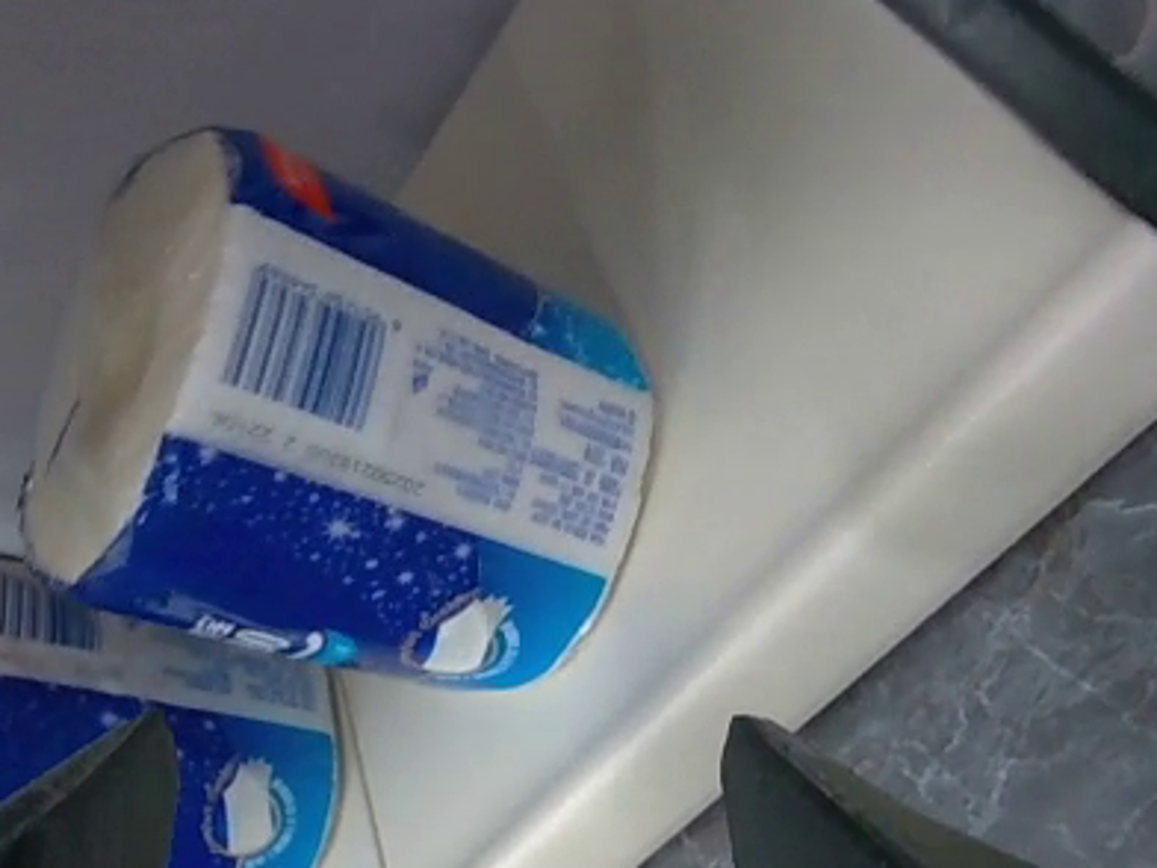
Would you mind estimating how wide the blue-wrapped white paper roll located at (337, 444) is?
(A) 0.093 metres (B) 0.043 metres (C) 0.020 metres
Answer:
A
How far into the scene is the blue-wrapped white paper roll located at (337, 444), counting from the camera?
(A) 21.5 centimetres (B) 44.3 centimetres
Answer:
A
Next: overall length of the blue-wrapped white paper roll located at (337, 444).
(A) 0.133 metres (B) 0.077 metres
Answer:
A
